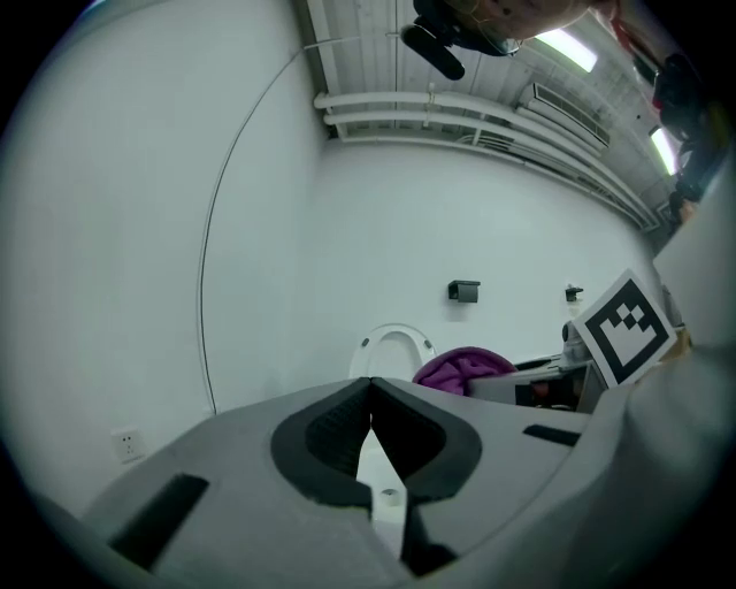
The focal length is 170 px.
**Question:** How much distance separates the camera from the cloth (centimetres)? Roughly is fine. Answer in a sentence.
**Answer:** That's 16 centimeters.

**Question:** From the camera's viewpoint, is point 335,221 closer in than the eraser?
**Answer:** I can't tell, because I don't see any eraser.

**Question:** Tell me how far into the scene point 354,214 sits, measured from the camera. Use centimetres. Roughly is fine. Answer in a sentence.
**Answer:** The depth is 119 centimeters.

**Question:** Point 354,346 is less than 150 centimeters from camera, true?
**Answer:** yes

